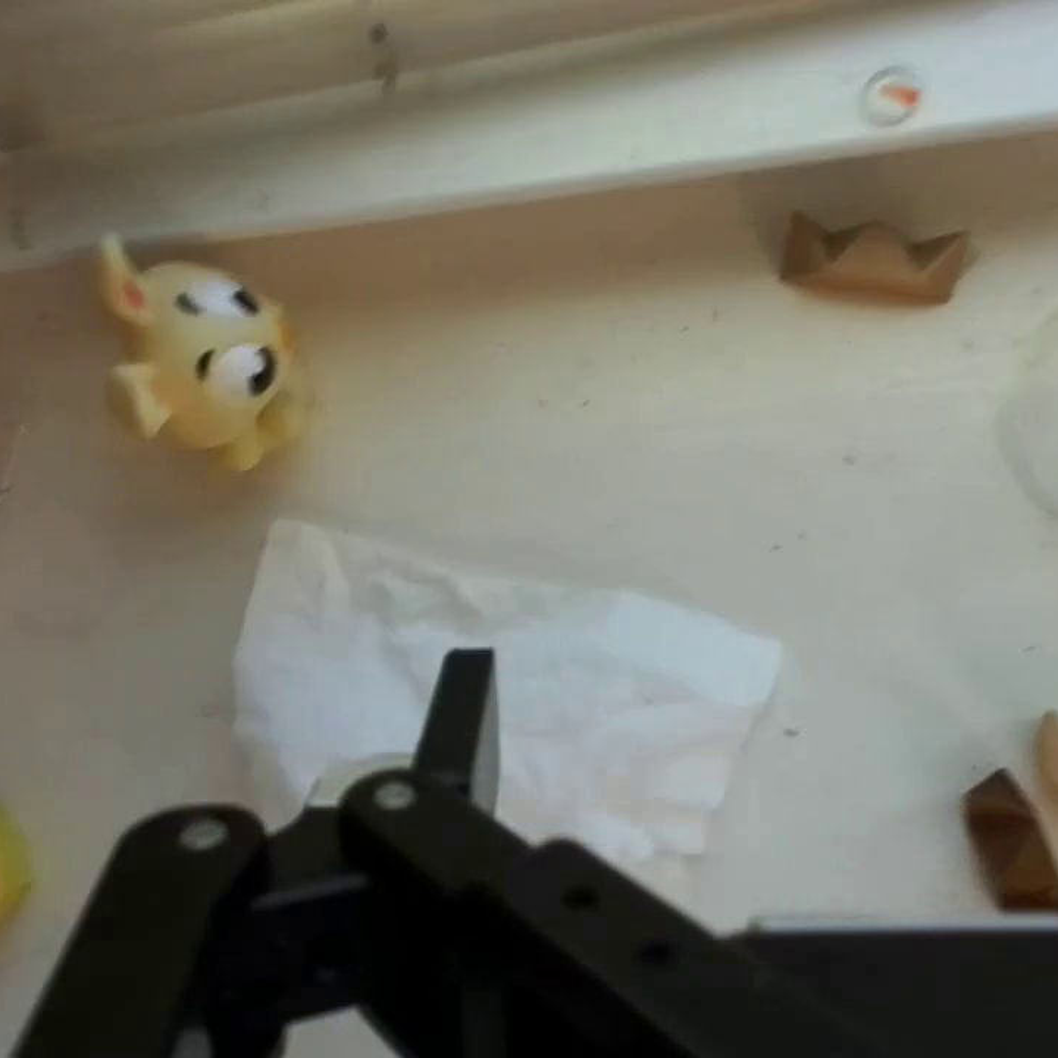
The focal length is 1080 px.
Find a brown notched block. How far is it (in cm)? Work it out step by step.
Pixel: (860, 259)
Endpoints: (783, 249), (963, 270)
Size in the image = √((963 − 783)² + (270 − 249)²) = 181 px
Actual size ≈ 6.8 cm
Depth = focal length × actual size ÷ size in the image = 1080 × 6.8 ÷ 181 = 40.6 cm
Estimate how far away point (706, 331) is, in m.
0.422
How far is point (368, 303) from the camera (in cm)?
43.1
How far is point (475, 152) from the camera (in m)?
0.352
